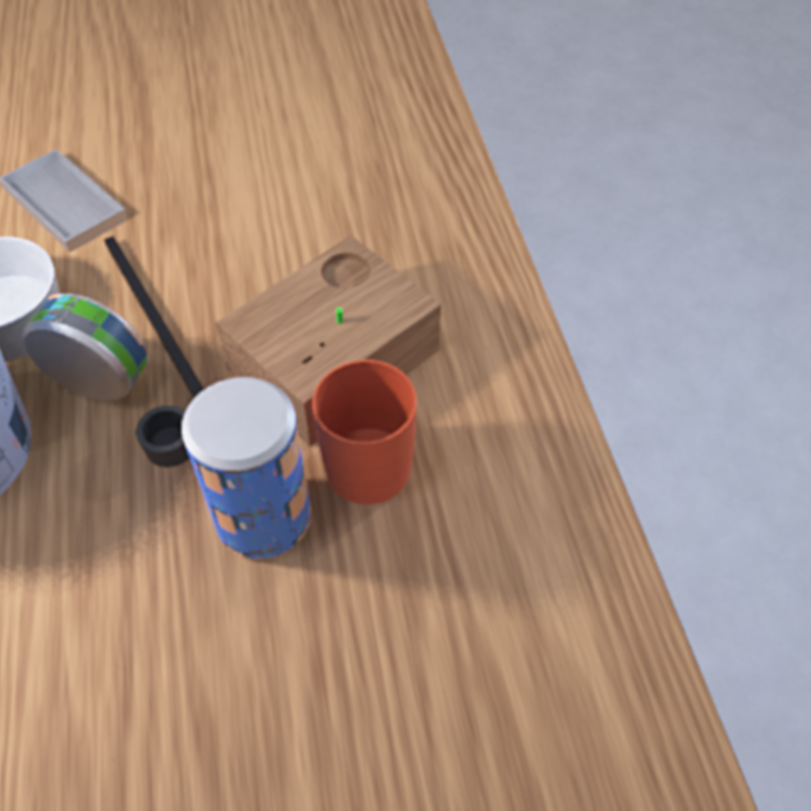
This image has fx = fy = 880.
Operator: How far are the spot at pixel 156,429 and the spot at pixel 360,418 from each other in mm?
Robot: 152 millimetres
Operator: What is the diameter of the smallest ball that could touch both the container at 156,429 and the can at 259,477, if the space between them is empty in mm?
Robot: 42 millimetres
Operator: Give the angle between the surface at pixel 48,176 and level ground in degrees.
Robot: 2 degrees
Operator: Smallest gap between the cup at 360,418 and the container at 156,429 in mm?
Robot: 94 millimetres
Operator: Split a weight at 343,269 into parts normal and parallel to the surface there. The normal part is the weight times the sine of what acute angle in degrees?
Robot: 89 degrees
